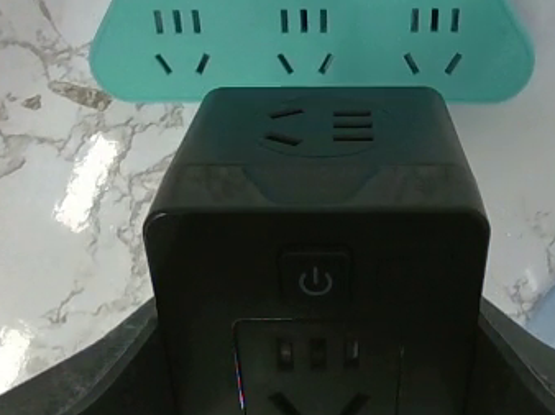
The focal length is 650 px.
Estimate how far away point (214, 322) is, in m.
0.115
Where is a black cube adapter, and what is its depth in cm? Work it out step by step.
Pixel: (317, 230)
Endpoints: (151, 268), (483, 268)
Size in pixels = 483 − 151 = 332 px
Actual size ≈ 5.7 cm
Distance from the camera = focal length × actual size / size in pixels = 650 × 5.7 / 332 = 11.2 cm
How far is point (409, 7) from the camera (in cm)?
20.4
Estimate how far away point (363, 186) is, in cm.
11.0
